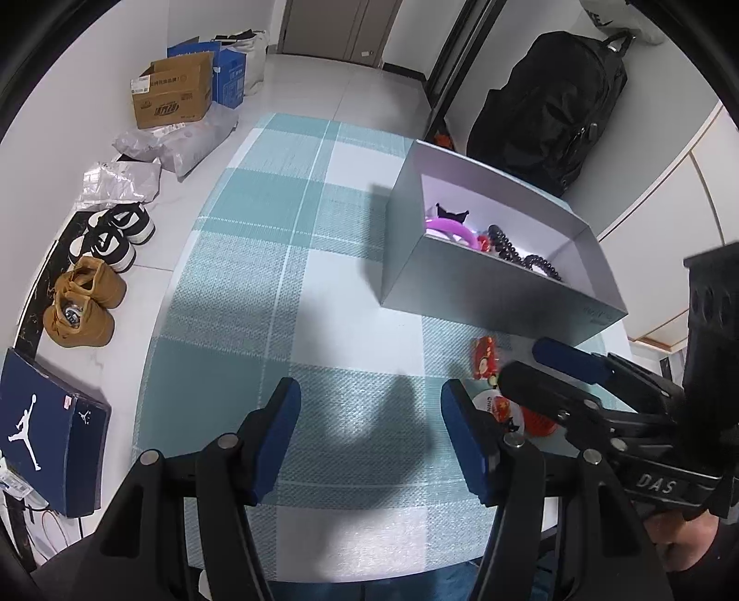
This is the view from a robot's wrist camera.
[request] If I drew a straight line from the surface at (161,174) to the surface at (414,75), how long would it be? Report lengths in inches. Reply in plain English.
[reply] Straight-line distance, the surface at (161,174) to the surface at (414,75): 81.7 inches.
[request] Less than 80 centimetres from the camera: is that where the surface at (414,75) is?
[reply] no
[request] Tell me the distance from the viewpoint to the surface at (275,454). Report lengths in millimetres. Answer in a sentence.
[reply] The depth of the surface at (275,454) is 78 millimetres.
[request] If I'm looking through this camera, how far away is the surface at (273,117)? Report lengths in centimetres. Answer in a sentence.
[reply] The estimated depth of the surface at (273,117) from the camera is 23.8 centimetres.
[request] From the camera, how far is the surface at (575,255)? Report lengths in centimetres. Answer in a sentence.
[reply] The depth of the surface at (575,255) is 20.9 centimetres.
